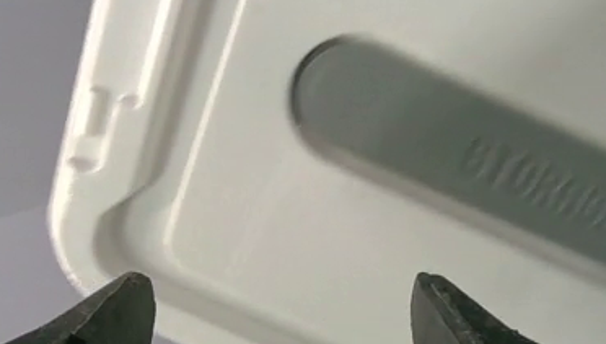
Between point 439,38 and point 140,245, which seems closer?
point 439,38

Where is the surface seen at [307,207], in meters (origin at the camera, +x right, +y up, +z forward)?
(0.001, -0.012, 0.225)

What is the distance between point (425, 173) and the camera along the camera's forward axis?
215mm

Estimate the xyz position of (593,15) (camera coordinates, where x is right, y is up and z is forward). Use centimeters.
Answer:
(7.6, 4.1, 18.5)

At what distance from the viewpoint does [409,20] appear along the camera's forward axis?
20.0 cm

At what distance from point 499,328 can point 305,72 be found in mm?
118

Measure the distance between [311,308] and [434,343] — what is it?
0.12 metres

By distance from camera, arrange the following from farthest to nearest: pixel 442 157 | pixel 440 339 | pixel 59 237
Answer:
pixel 59 237 → pixel 442 157 → pixel 440 339

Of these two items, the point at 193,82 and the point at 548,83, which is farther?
the point at 193,82

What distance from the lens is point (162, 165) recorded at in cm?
22.7

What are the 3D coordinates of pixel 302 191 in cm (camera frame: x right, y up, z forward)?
(0.0, -0.6, 22.3)

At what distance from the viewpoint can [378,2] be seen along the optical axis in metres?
0.20

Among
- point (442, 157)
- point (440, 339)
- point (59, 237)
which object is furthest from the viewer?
point (59, 237)

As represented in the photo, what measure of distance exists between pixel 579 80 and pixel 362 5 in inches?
2.48

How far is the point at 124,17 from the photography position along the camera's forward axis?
0.669 ft

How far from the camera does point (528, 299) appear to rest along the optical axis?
225 millimetres

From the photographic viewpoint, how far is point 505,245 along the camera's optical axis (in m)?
0.22

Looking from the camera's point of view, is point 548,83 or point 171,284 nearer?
point 548,83

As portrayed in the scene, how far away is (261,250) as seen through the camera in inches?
9.16

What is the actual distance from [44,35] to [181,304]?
58.2 cm

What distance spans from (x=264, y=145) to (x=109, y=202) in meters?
0.05

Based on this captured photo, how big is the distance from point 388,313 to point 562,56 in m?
0.10

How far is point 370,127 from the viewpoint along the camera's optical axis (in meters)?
0.21
